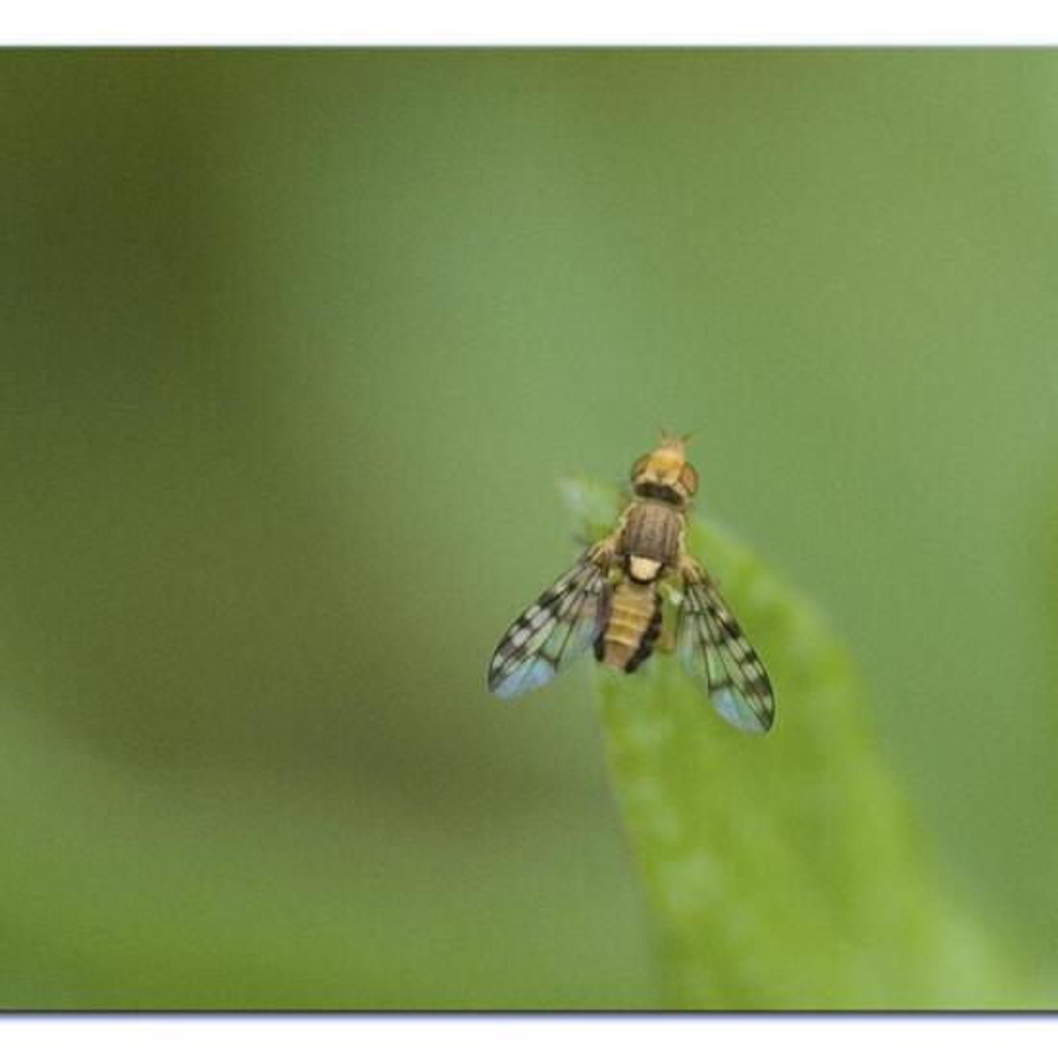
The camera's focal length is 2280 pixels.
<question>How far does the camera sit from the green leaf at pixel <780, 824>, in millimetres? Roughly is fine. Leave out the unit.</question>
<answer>48</answer>
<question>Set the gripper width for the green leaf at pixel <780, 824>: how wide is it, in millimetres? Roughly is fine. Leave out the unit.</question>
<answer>6</answer>
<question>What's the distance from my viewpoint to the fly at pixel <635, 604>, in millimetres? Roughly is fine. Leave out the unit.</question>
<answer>48</answer>
